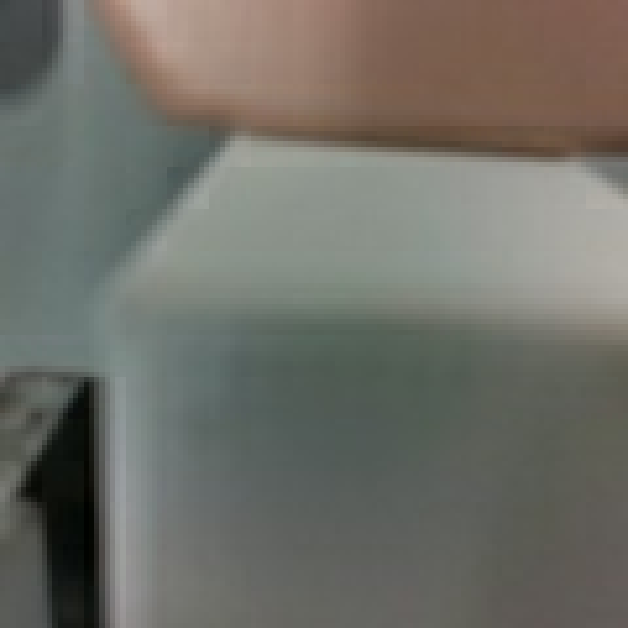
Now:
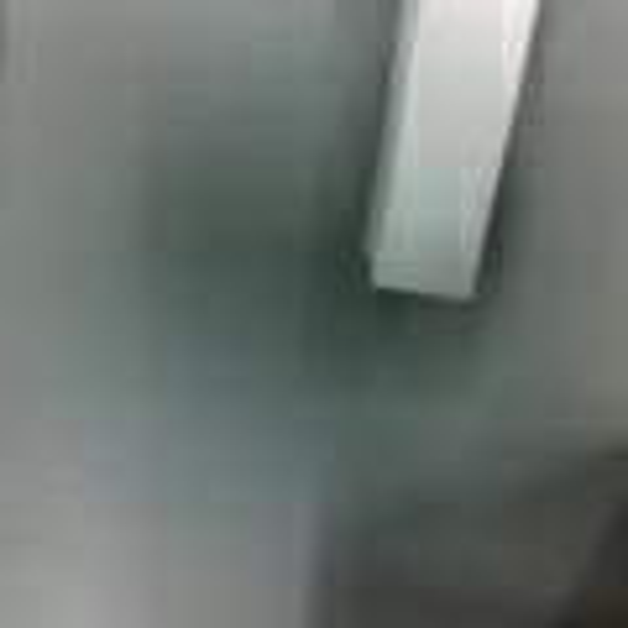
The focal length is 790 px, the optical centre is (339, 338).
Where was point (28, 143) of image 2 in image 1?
[84, 125]
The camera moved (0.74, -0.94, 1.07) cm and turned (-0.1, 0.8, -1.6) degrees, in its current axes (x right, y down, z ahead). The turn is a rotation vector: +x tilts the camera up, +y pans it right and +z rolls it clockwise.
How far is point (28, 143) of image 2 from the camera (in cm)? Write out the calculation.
Match in image 1: (84, 125)
Lens distortion: small
Without the rotation = (84, 125) rotated by (0.1, -0.8, 1.6) degrees = (78, 115)
Shift in x = 78 - 28 = 50 px
Pixels from centre = 78 - 339 = -261 px
Depth = (focal length * move right - pixels from centre * move ahead) / shift = (790 * 0.74 - (-261) * 1.07) / 50 = (584.6 - (-279.27)) / 50 = 863.87 / 50 = 17.3 cm
